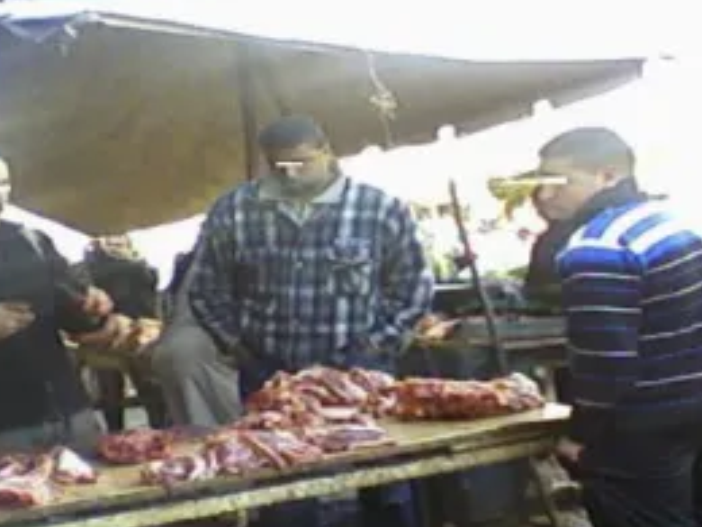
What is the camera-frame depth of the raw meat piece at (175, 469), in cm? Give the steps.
Opposite edges: (141, 475), (218, 464)
Real size parallel to the image plane ≈ 23.5 cm
Size in the image = √((218 - 141)² + (475 - 464)²) = 78 px
Focal length ≈ 1440 px
Depth = focal length × real size / size in the image = 1440 × 23.5 / 78 = 433.8 cm
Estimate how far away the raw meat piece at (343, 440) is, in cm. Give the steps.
Opposite edges: (304, 440), (387, 434)
Real size parallel to the image plane ≈ 27.5 cm
Size in the image = √((387 - 304)² + (440 - 434)²) = 83 px
Depth = focal length × real size / size in the image = 1440 × 27.5 / 83 = 477.1 cm
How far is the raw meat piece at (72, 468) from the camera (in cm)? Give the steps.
Opposite edges: (53, 474), (97, 474)
Real size parallel to the image plane ≈ 13.7 cm
Size in the image = 97 - 53 = 44 px
Depth = focal length × real size / size in the image = 1440 × 13.7 / 44 = 448.4 cm
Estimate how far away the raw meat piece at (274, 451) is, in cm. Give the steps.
Opposite edges: (237, 434), (321, 453)
Real size parallel to the image plane ≈ 27.5 cm
Size in the image = √((321 - 237)² + (453 - 434)²) = 86 px
Depth = focal length × real size / size in the image = 1440 × 27.5 / 86 = 460.5 cm
